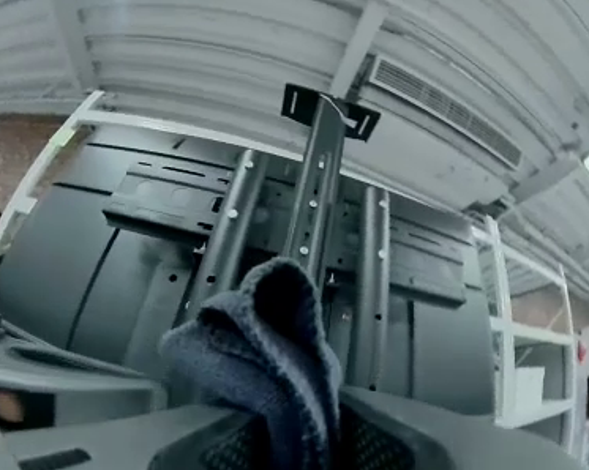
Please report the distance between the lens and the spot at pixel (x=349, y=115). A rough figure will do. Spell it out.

sixty-one centimetres

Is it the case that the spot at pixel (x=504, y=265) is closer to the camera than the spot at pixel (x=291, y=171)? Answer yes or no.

no

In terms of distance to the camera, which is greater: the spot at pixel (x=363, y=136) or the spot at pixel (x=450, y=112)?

the spot at pixel (x=450, y=112)

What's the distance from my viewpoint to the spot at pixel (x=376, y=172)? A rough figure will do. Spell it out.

one hundred seventy-three centimetres

